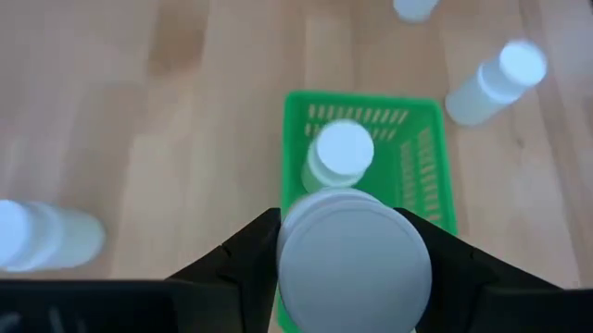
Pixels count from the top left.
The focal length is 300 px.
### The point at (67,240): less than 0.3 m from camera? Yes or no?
Yes.

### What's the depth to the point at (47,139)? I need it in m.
0.231 m.

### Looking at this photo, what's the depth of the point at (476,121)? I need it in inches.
10.6 in.

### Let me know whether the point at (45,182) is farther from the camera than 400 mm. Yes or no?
No.

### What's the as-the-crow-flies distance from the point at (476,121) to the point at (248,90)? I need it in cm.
20.6 cm.

